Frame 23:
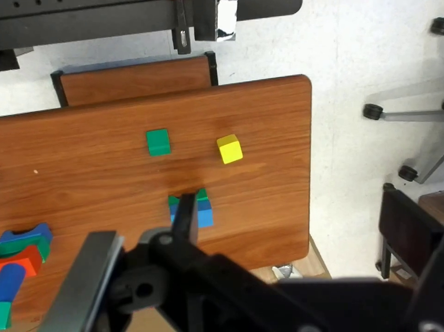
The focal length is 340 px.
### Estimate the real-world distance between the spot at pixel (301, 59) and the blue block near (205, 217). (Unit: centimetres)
~87.3 centimetres

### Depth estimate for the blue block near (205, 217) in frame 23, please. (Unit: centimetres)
~49.9 centimetres

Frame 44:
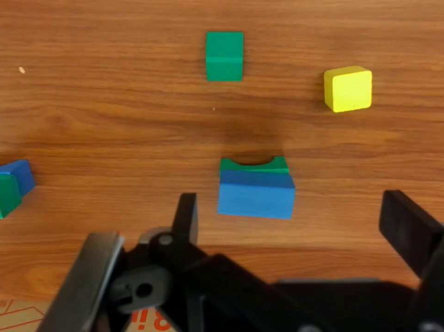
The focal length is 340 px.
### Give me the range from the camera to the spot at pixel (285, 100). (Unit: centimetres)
~29.6 centimetres

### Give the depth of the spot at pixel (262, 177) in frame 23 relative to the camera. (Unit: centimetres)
~54.3 centimetres

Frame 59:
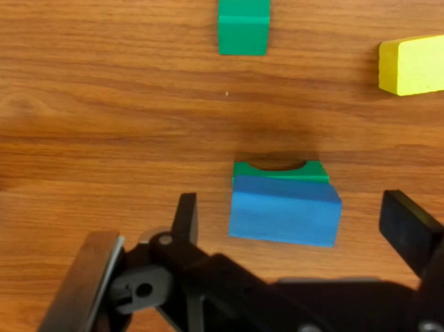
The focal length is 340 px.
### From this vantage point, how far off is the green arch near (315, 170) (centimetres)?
~21.9 centimetres

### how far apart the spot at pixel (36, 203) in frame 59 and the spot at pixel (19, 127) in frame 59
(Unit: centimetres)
~6.2 centimetres

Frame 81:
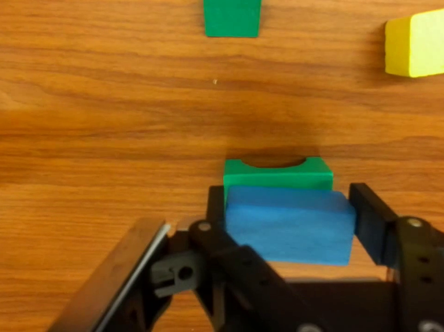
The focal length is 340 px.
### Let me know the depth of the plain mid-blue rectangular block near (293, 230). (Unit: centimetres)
~15.9 centimetres

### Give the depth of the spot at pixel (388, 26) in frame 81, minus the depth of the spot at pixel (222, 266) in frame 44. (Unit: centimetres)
8.9 centimetres

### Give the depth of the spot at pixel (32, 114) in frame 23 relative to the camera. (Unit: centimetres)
~46.4 centimetres

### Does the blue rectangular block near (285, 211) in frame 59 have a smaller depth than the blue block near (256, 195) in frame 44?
yes

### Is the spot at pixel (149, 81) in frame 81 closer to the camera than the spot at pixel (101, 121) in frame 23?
yes

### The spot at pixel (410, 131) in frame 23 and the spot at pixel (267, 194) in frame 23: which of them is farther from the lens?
the spot at pixel (410, 131) in frame 23

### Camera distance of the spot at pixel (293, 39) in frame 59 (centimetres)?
~21.3 centimetres

